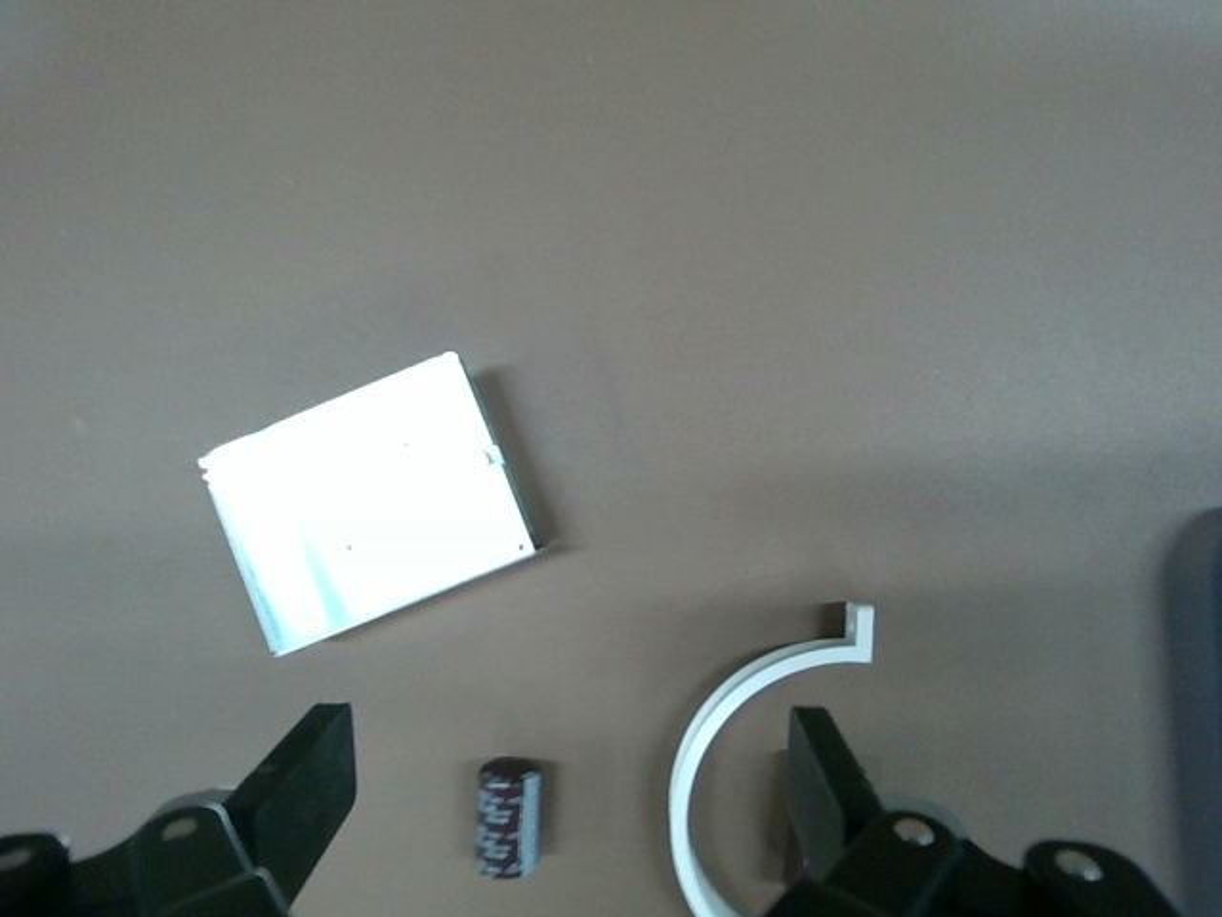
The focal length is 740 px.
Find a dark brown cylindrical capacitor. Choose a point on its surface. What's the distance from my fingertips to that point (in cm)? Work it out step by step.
Where the fingertips would meet: at (570, 746), depth ≈ 16.4 cm
Dark brown cylindrical capacitor: at (510, 782), depth ≈ 34.0 cm
Forward = object depth - fingertip depth = 34.0 - 16.4 = 17.6 cm
Right of the fingertips ≈ -3.9 cm
Down from the fingertips ≈ 8.3 cm
Distance = √(forward² + right² + down²) = √(17.6² + (-3.9)² + 8.3²) = 19.8 cm
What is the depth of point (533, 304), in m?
0.369
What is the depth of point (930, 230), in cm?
36.0
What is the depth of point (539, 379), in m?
0.369
